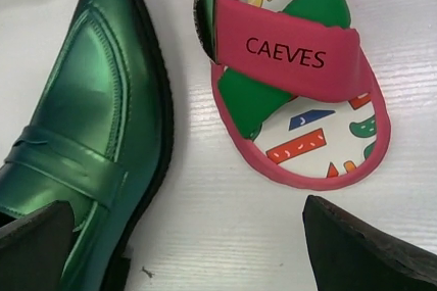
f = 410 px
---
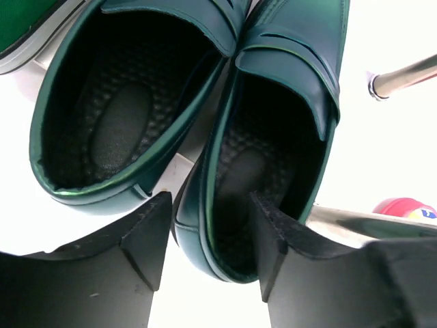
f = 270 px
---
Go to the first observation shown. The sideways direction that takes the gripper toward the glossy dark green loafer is left.
